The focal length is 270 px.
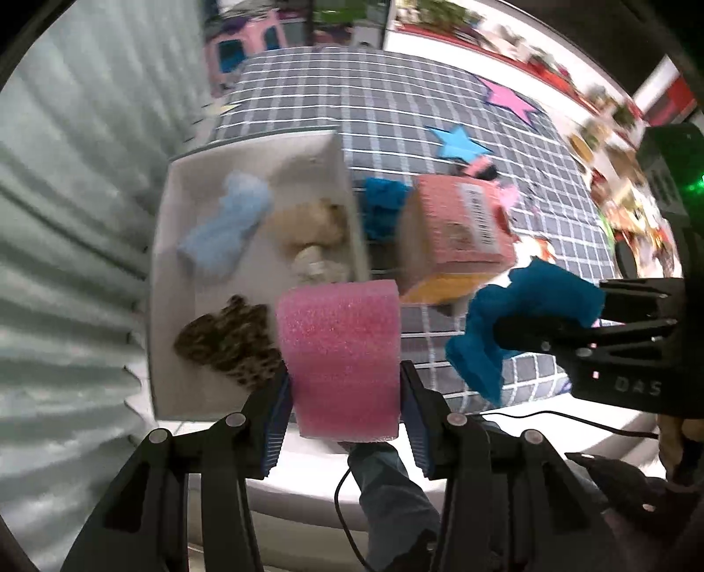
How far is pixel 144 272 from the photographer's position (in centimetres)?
79.0

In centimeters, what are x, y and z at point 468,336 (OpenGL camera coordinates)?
(6.7, -2.0, -13.5)

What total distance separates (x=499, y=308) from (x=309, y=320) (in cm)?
10.1

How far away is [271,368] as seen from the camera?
25.9 cm

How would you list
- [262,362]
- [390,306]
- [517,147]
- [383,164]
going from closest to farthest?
[390,306], [262,362], [383,164], [517,147]

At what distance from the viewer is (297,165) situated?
31.0 cm

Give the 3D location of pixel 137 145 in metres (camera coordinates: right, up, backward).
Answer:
(-0.733, 0.546, -0.623)

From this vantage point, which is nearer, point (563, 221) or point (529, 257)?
point (529, 257)

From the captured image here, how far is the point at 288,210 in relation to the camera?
0.956 feet

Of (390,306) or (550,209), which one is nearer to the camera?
(390,306)

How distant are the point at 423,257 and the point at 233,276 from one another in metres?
0.218

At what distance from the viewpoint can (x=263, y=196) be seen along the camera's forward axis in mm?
298

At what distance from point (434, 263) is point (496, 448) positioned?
0.434 feet

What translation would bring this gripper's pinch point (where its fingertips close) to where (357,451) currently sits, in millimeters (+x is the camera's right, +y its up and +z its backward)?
(32, -376, -521)

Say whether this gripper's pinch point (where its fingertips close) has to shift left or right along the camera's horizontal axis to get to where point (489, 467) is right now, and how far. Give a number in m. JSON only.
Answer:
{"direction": "right", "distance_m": 0.038}

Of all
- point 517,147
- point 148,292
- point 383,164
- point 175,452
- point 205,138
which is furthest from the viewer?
point 205,138

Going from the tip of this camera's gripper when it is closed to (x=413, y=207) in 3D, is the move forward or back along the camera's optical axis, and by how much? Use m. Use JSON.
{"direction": "forward", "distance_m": 0.077}

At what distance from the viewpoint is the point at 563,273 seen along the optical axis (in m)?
0.100

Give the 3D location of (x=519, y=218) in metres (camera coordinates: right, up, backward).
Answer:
(0.286, 0.133, -0.363)

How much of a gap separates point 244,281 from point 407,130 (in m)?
0.360

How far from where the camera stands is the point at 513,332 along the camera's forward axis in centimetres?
12.3

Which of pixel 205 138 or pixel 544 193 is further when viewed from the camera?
pixel 205 138

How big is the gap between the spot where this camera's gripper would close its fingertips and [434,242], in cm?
10.7

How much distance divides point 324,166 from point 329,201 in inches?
2.72

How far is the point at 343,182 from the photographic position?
0.266 meters

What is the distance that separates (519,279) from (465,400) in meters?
0.220

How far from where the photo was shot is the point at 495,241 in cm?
17.9
